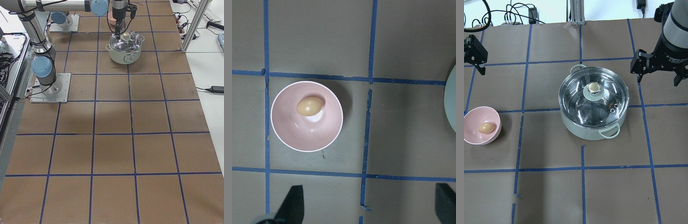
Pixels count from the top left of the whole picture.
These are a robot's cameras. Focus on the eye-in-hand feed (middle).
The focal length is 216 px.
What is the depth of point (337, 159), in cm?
52.7
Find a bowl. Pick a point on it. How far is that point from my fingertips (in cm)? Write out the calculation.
Where the fingertips would meet: pixel (367, 190), depth ≈ 16.0 cm
Bowl: pixel (307, 138), depth ≈ 48.9 cm
Ahead = object depth - fingertip depth = 48.9 - 16.0 = 32.9 cm
Right of the fingertips ≈ -11.0 cm
Down from the fingertips ≈ 0.0 cm
Distance = √(ahead² + right² + down²) = √(32.9² + (-11.0)² + 0.0²) = 34.7 cm
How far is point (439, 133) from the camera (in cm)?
51.4
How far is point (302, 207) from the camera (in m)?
0.143
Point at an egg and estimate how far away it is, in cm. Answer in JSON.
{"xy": [308, 106], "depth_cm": 46.9}
